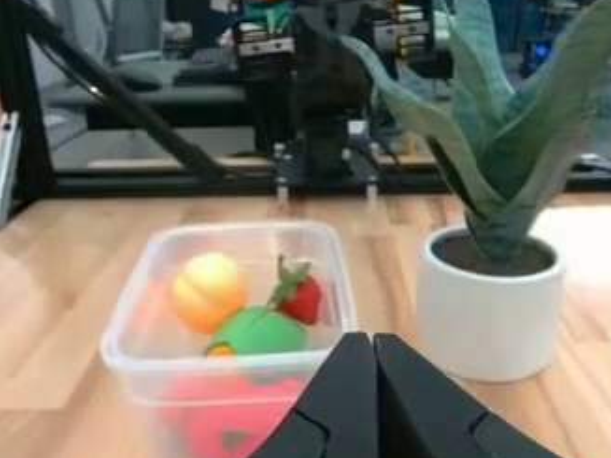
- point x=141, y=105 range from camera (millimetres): 730
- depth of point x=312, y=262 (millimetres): 415
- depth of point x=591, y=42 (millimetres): 277
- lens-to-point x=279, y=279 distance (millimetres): 419
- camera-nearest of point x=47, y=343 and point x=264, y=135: point x=47, y=343
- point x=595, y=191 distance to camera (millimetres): 743
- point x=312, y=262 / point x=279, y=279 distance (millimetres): 26
